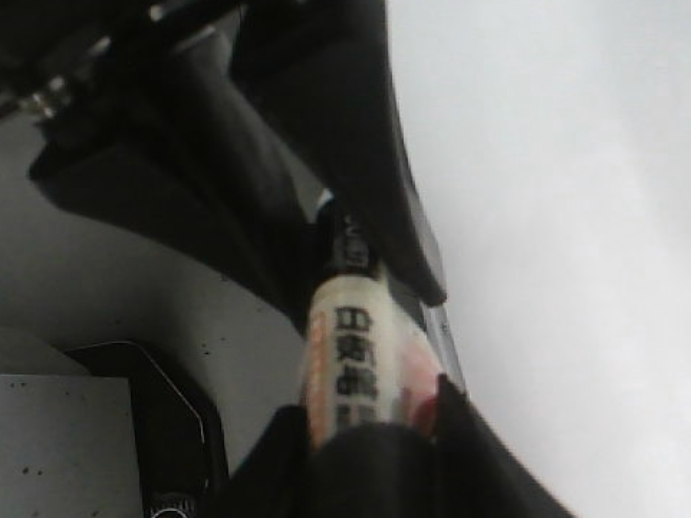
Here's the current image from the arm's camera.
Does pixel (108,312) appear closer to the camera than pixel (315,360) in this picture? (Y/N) N.
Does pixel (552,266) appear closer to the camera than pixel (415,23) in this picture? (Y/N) Y.
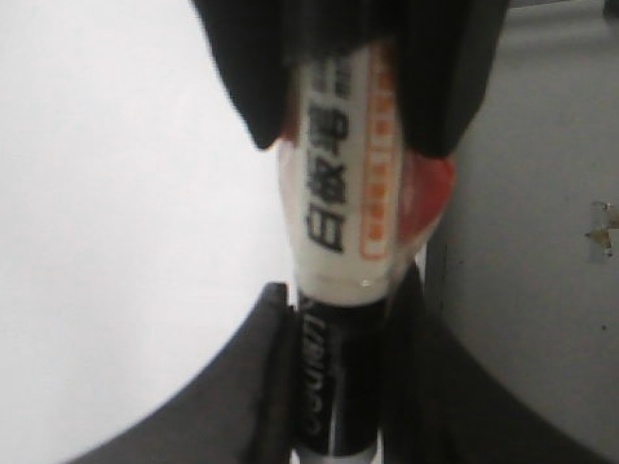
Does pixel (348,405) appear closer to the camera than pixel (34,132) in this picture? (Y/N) Y.
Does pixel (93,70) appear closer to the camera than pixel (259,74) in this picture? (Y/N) N.
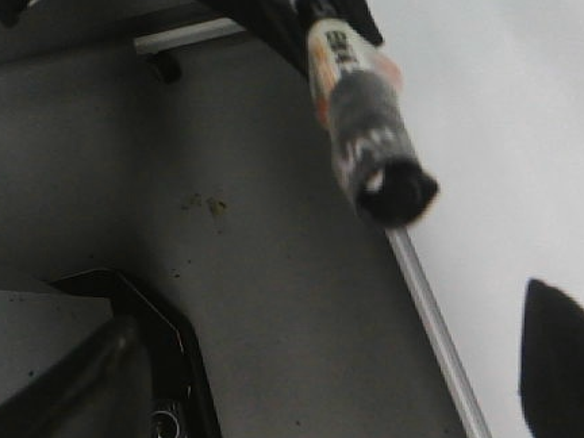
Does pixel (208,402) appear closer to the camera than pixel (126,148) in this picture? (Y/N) Y.
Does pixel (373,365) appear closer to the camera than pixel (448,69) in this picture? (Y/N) N.
